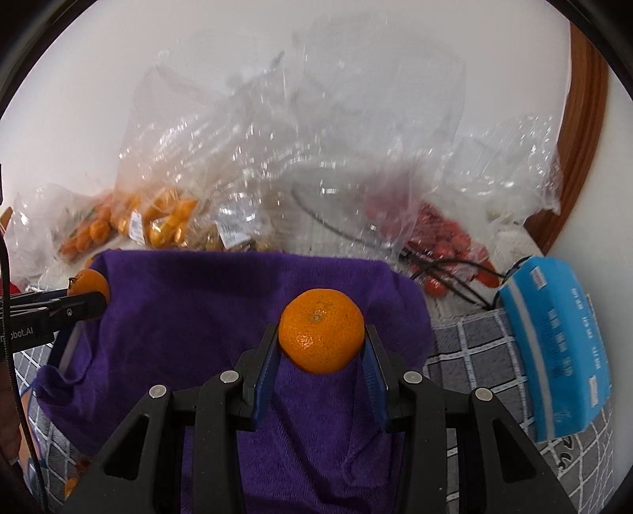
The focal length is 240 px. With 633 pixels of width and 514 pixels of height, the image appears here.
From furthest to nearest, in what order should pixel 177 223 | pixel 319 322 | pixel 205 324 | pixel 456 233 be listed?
1. pixel 177 223
2. pixel 456 233
3. pixel 205 324
4. pixel 319 322

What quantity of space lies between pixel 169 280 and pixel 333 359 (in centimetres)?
19.0

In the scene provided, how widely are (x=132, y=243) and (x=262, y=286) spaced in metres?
0.24

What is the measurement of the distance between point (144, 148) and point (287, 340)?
0.28 metres

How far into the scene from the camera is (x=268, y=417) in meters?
0.14

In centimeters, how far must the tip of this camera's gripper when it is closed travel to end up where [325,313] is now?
3.2

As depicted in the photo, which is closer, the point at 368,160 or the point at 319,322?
the point at 319,322

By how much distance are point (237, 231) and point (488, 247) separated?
280mm

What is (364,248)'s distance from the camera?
21.3 centimetres

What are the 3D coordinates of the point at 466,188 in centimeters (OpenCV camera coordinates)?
(16.4, -9.2, 23.0)

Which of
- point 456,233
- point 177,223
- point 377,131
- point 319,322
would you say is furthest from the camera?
point 177,223

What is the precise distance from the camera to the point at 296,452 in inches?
4.86

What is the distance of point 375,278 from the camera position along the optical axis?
0.610 ft

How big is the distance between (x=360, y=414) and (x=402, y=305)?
82 millimetres

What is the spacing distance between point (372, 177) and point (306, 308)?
0.10 m

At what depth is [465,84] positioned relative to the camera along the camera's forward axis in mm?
200

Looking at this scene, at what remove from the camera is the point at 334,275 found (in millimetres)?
189

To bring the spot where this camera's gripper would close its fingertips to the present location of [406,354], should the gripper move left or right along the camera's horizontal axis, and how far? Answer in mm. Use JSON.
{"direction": "right", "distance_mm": 54}

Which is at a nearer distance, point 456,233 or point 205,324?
point 205,324

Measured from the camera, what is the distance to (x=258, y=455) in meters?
0.12

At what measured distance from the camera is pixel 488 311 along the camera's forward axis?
0.18m

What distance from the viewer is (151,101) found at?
15.9 centimetres

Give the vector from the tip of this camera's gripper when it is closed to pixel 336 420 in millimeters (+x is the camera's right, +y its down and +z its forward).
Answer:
(9, 64, 11)

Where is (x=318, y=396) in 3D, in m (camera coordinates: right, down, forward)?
(-0.002, 0.088, 0.152)

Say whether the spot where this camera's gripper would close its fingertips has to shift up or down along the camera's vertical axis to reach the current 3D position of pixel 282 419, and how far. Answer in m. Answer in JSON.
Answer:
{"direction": "down", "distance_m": 0.064}

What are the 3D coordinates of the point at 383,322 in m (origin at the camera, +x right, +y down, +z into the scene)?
(0.044, 0.038, 0.166)

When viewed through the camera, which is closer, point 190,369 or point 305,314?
point 305,314
